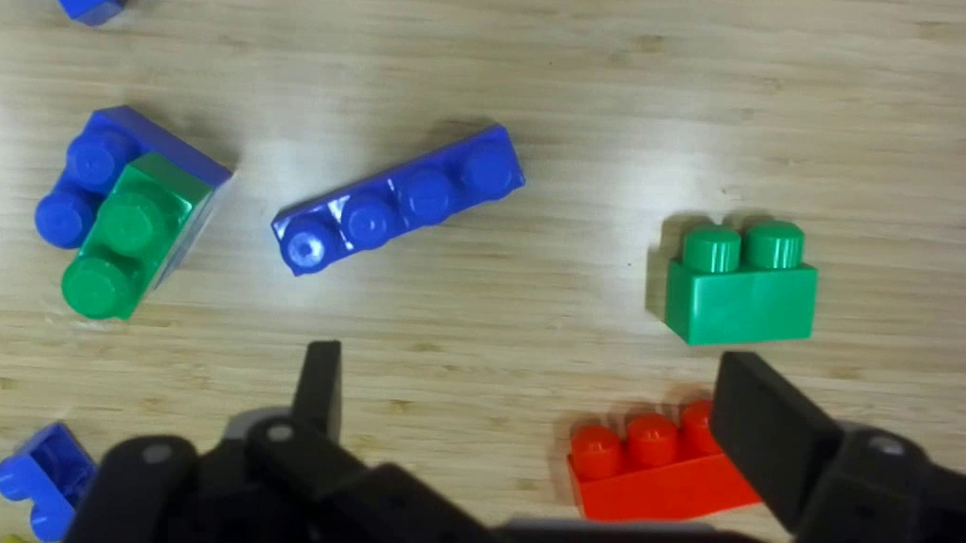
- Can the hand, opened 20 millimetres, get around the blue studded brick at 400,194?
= Nope
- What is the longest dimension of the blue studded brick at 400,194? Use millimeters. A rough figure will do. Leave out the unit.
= 123
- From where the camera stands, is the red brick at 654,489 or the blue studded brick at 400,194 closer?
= blue studded brick
